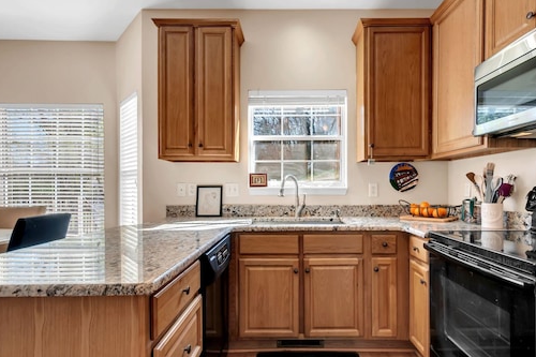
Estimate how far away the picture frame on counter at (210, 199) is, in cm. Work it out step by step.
Edges: (209, 185), (209, 217)
Actual size ≈ 27.8 cm
Size in pixels = 217 - 185 = 32 px
Focal length ≈ 340 px
Depth = focal length * actual size / size in pixels = 340 * 27.8 / 32 = 295.4 cm
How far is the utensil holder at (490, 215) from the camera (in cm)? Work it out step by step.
Edges: (492, 202), (492, 229)
Actual size ≈ 15.8 cm
Size in pixels = 229 - 202 = 27 px
Depth = focal length * actual size / size in pixels = 340 * 15.8 / 27 = 199.0 cm
